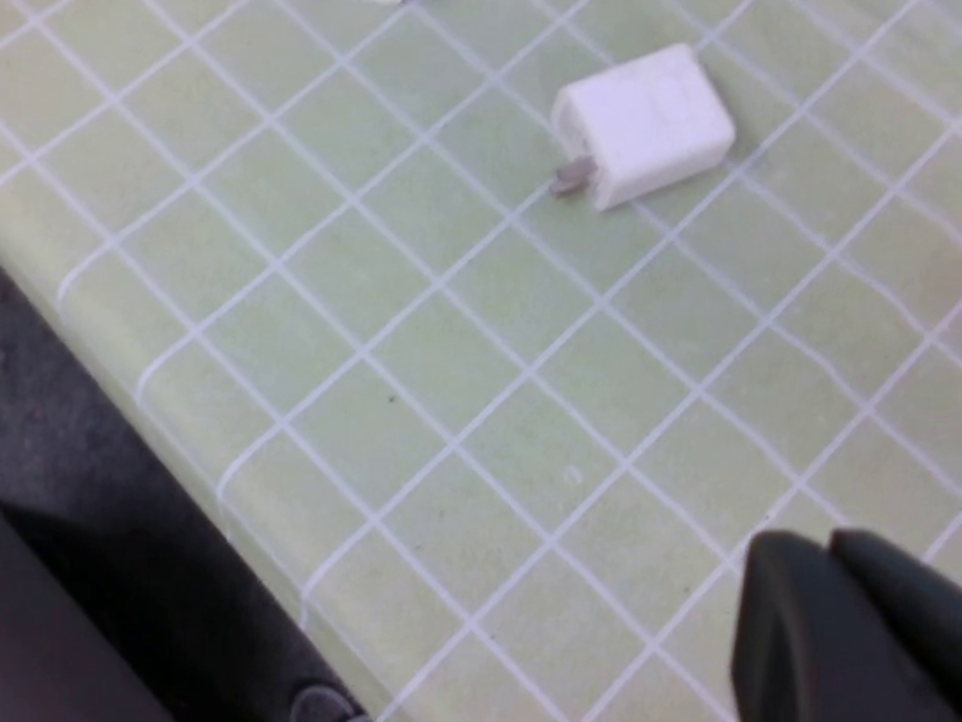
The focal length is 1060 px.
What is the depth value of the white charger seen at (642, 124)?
Depth: 392 mm.
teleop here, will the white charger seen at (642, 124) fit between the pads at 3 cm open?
No
